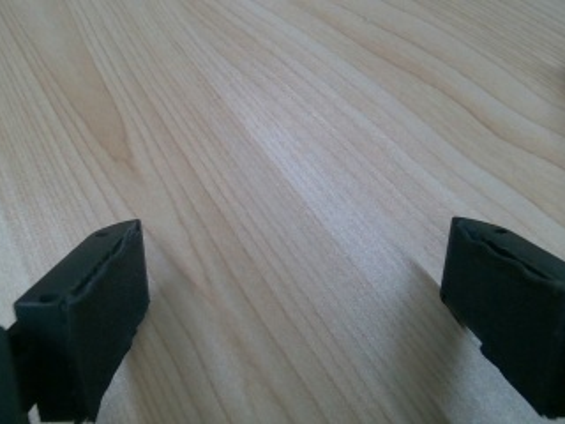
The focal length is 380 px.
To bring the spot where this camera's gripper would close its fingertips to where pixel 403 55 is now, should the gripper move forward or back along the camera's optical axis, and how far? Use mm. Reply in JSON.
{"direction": "forward", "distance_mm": 34}

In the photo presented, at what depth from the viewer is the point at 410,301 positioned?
10.0 cm

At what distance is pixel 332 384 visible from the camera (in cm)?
9.0

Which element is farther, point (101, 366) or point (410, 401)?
point (410, 401)

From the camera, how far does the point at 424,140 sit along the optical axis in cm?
12.7

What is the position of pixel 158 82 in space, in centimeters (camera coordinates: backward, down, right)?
(-13.5, -4.7, -4.5)

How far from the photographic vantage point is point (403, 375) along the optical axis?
92mm

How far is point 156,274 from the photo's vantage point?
10.0 cm

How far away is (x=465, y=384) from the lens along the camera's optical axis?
0.300 ft

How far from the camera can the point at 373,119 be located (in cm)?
13.0

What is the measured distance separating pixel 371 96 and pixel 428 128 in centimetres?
2.2

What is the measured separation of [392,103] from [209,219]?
0.08m

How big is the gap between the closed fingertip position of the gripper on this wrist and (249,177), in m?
0.02

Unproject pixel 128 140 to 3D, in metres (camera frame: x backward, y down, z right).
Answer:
(-0.121, -0.023, -0.050)

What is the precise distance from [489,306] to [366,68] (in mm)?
98

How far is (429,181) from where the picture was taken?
0.12 metres

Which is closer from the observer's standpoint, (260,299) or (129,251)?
(129,251)

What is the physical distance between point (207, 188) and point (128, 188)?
0.079ft

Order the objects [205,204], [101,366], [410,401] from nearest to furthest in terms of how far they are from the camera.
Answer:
[101,366] → [410,401] → [205,204]

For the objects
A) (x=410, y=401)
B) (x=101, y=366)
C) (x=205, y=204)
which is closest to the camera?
(x=101, y=366)

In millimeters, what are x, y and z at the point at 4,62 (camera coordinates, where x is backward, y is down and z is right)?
(-137, -56, -104)

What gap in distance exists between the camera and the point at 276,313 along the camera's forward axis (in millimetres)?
97

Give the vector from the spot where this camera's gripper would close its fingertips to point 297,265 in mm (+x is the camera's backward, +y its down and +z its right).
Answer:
(9, 6, 2)

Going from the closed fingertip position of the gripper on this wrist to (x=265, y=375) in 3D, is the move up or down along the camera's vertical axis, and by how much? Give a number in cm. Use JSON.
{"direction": "down", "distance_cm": 3.0}

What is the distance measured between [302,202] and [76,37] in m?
0.11

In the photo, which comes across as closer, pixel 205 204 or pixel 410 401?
pixel 410 401
